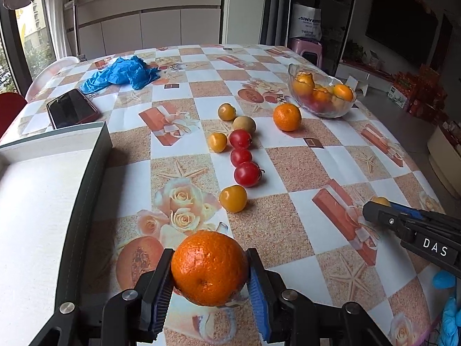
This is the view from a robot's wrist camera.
[request] Would the orange @ (209, 263) need a longer hook than the phone to pull it in to the camera?
[reply] no
[request] To push the orange @ (209, 263) closer to the phone, which way in the camera image should the gripper shove it, right or left?
[reply] left
[request] Which side edge of the image does the orange @ (209, 263) fail to be nearer to than the phone, left or right?
[reply] left
[request] Would the phone need a longer hook than the orange @ (209, 263) to pull it in to the camera?
[reply] yes
[request] Which has less clearance from the photo's top edge, the phone or the orange @ (209, 263)?
[reply] the phone
